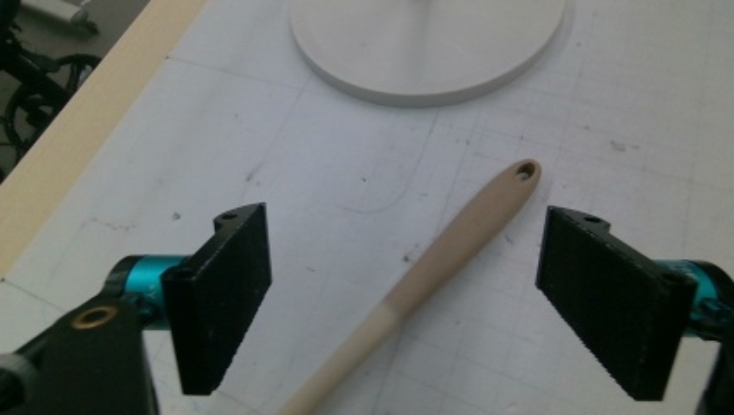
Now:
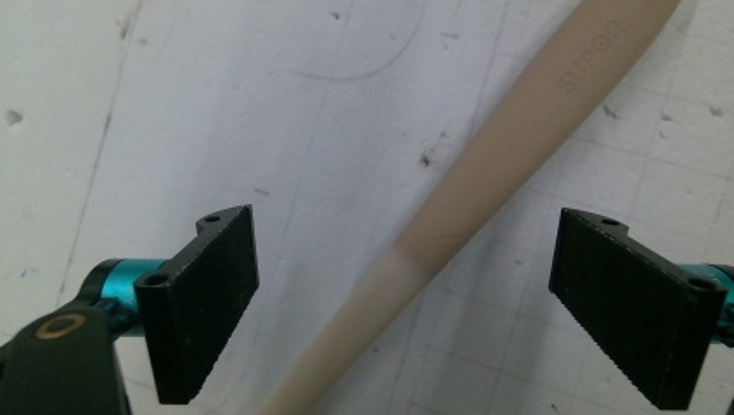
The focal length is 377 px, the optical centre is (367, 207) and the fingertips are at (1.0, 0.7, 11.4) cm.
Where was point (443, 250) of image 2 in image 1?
[410, 304]
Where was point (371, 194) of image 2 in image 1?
[373, 275]
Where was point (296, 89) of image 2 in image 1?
[338, 214]
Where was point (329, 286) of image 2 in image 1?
[343, 328]
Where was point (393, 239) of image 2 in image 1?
[383, 299]
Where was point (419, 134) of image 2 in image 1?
[403, 244]
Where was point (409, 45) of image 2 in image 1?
[401, 198]
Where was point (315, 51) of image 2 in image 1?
[351, 196]
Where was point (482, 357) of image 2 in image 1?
[434, 383]
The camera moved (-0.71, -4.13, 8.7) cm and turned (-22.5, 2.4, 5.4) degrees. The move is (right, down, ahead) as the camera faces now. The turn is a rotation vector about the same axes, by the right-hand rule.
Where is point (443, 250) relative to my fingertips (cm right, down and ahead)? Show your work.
In image 1: (410, 304)
Lens distortion: small
With the camera's turn undone = (410, 304) rotated by (22.5, -2.4, -5.4) degrees = (395, 150)
Parallax in y = 150 - 250 = -100 px
Pixels from centre = 150 - 207 = -57 px
Depth = (focal length × move down - pixels from centre × move ahead) / parallax = (377 × (-4.13) - (-57) × 8.7) / (-100) = (-1557.01 - (-495.9)) / (-100) = -1061.11 / (-100) = 10.6 cm
Right of the camera = (x - centre x) × depth / focal length = (443 - 367) × 10.6 / 377 = 2.1 cm
Down from the camera = (y - centre y) × depth / focal length = (250 - 207) × 10.6 / 377 = 1.2 cm
From the fingertips = (right, down, depth) - fingertips = (2.1, 1.2, 10.6) - (1.0, 0.7, 11.4) = (1.1, 0.5, -0.8) cm
Would closing now pinch that exact spot? yes
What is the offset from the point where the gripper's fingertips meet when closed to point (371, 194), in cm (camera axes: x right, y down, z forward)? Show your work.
In image 1: (373, 275)
Lens distortion: small
With the camera's turn undone = (373, 275) rotated by (22.5, -2.4, -5.4) degrees = (356, 125)
Parallax in y = 125 - 194 = -69 px
Pixels from centre = 125 - 207 = -82 px
Depth = (focal length × move down - pixels from centre × move ahead) / parallax = (377 × (-4.13) - (-82) × 8.7) / (-69) = (-1557.01 - (-713.4)) / (-69) = -843.61 / (-69) = 12.2 cm
Right of the camera = (x - centre x) × depth / focal length = (371 - 367) × 12.2 / 377 = 0.1 cm
Down from the camera = (y - centre y) × depth / focal length = (194 - 207) × 12.2 / 377 = -0.4 cm
From the fingertips = (right, down, depth) - fingertips = (0.1, -0.4, 12.2) - (1.0, 0.7, 11.4) = (-0.9, -1.1, 0.8) cm
Would closing now pinch that exact spot? maybe
